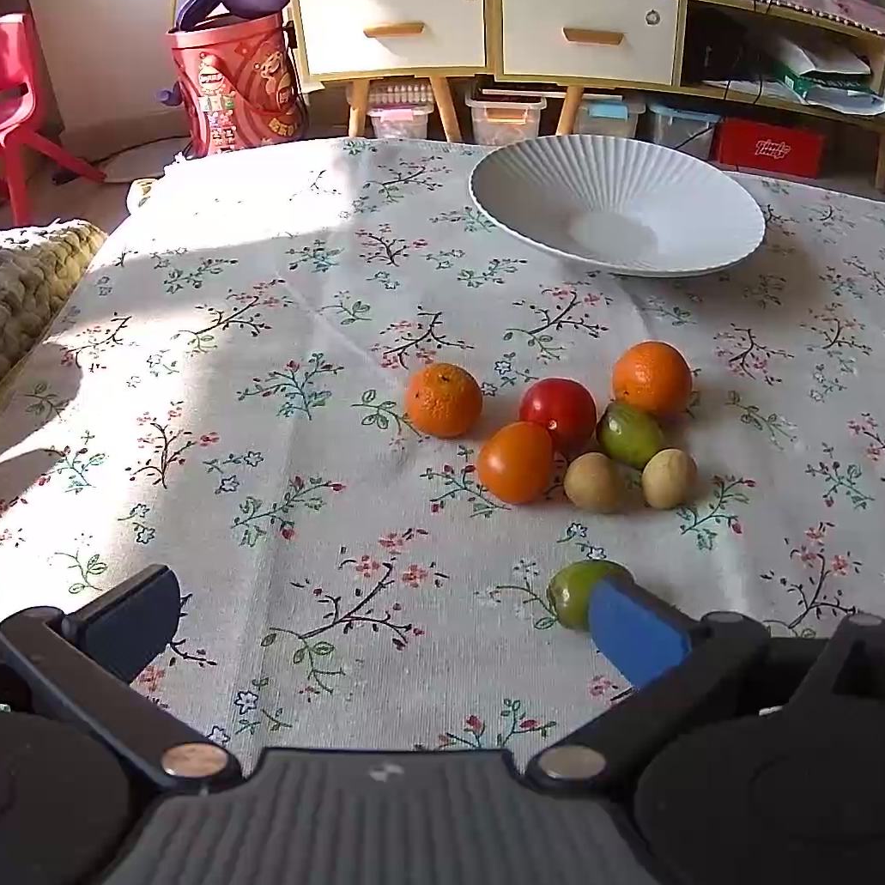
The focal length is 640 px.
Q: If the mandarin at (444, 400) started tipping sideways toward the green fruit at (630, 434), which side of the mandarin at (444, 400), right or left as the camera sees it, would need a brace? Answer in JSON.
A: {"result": "right"}
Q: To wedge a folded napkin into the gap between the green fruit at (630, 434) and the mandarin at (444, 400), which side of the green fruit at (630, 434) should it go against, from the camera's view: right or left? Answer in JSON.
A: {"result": "left"}
